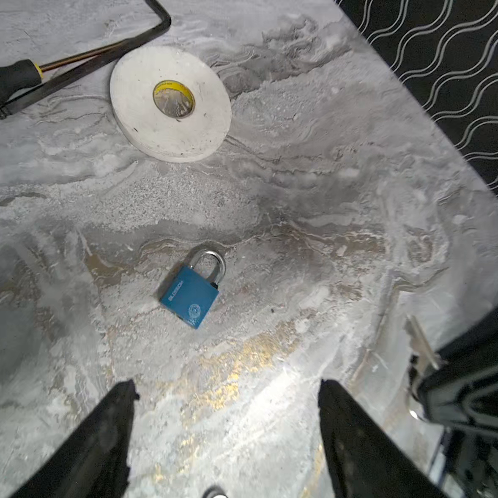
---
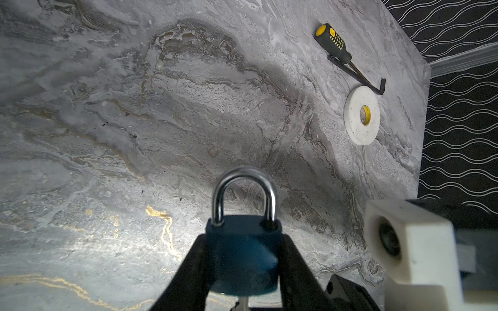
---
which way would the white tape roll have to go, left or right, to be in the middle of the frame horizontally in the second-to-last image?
right
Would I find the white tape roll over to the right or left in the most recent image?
right
